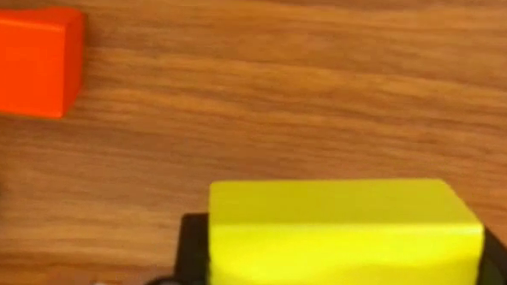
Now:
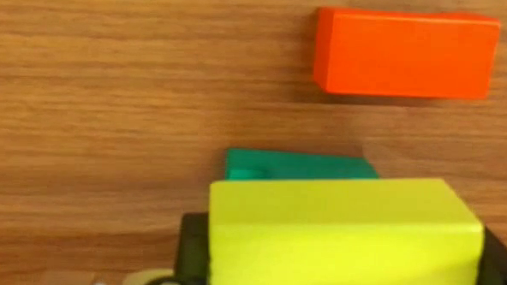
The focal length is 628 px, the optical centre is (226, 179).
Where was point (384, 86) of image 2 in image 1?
out of view
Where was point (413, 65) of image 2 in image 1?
out of view
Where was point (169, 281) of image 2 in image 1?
on the gripper
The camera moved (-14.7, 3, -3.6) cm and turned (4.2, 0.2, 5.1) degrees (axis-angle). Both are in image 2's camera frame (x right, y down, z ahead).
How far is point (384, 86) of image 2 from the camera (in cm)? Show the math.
In image 1: out of view, so can't triangulate
Depth by eye ≈ 22.8 cm
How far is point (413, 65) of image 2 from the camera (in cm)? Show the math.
In image 1: out of view, so can't triangulate
Depth by eye ≈ 22.6 cm
